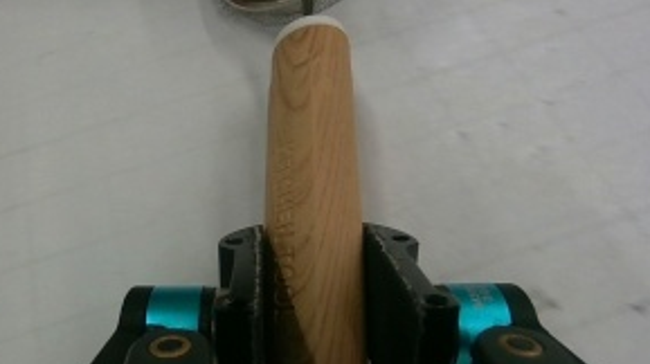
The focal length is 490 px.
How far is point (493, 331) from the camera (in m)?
0.07
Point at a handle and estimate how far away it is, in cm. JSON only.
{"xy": [313, 210], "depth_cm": 9.2}
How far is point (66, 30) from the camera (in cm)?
17.3
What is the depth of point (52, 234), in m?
0.13
